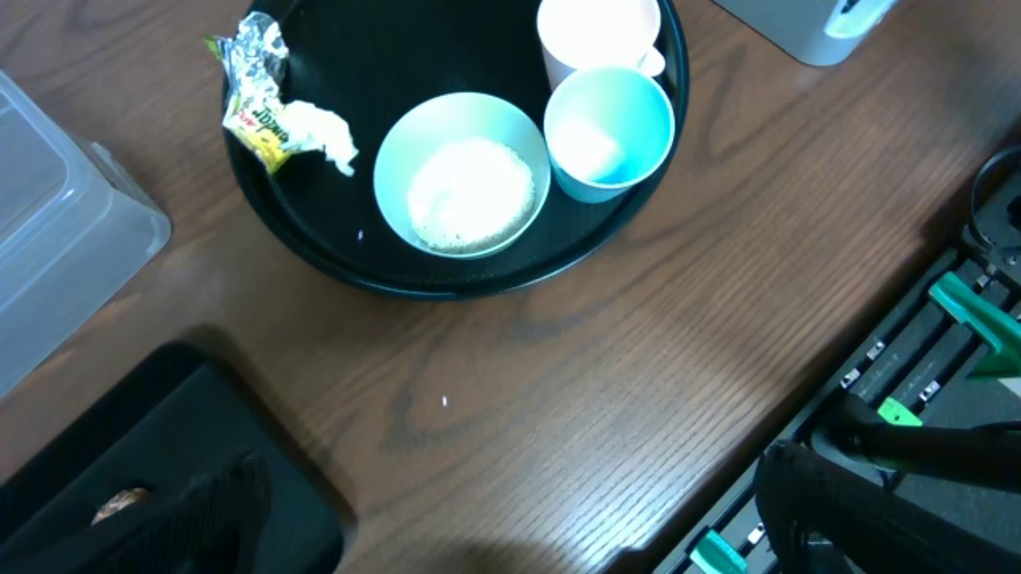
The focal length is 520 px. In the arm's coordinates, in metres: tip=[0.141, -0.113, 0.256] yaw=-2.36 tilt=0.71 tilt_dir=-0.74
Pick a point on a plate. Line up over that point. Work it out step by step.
Plate: pixel (385, 55)
Where the gripper would land: (527, 434)
Gap right in the picture ≈ -0.119 m
Gap up in the picture ≈ 0.299 m
Picture right, in the arm's axes = (cos(yaw), sin(yaw)) = (cos(-2.36), sin(-2.36)) = (-0.710, -0.704)
Picture up, in the arm's axes = (-sin(yaw), cos(yaw)) = (0.704, -0.710)
Move = gap right × picture right + gap up × picture up = -0.119 × (-0.710, -0.704) + 0.299 × (0.704, -0.710) = (0.295, -0.129) m
Target = tip + move = (0.141, -0.113) + (0.295, -0.129) = (0.436, -0.242) m
Distance to move = √(0.295² + (-0.129)²) = 0.322 m
Lined up before moving (within 0.02 m)? 0.322 ≥ 0.02, so no
